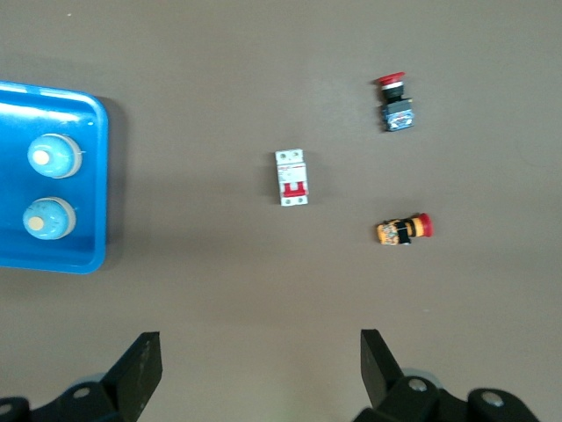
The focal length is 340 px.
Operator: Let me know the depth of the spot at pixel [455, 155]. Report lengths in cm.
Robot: 52.0
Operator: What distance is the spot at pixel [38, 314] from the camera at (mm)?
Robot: 552
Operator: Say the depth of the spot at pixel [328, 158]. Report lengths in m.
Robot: 0.515
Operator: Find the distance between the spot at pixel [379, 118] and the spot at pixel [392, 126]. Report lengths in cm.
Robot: 3.0
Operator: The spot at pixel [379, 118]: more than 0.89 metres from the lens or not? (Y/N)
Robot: N
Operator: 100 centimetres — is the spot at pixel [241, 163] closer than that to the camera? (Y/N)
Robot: Y
